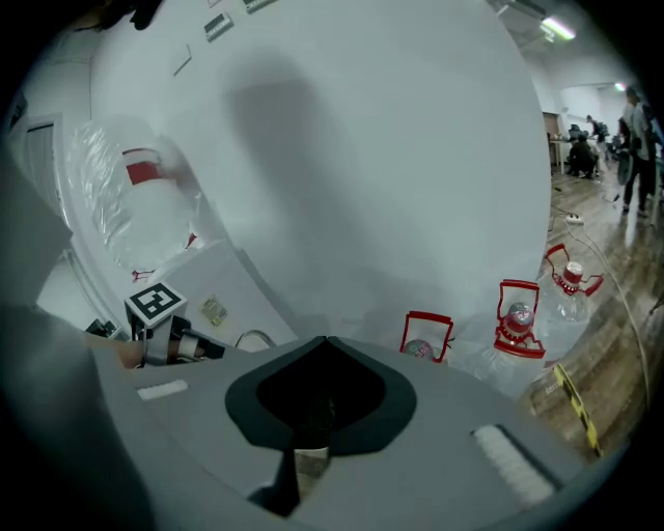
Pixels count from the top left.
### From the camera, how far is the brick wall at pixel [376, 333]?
This photo doesn't show any brick wall.

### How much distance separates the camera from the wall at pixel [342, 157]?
11.3 inches.

